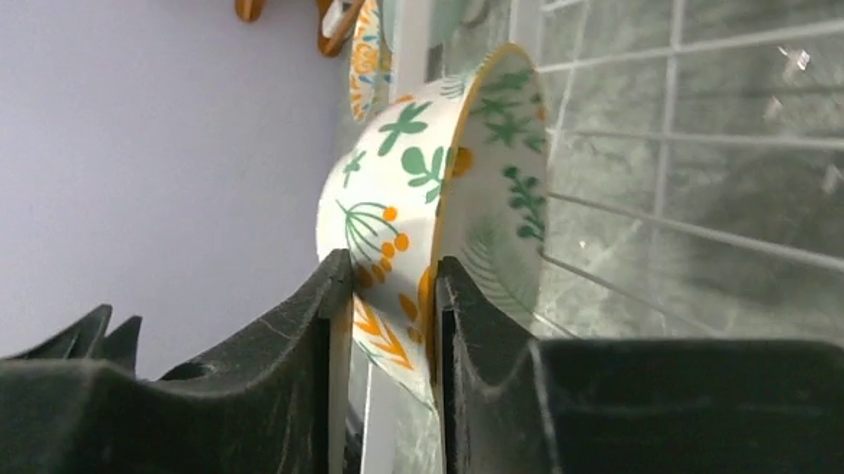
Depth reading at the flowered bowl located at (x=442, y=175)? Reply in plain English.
5.3 inches.

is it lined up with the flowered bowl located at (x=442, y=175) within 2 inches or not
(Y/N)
Y

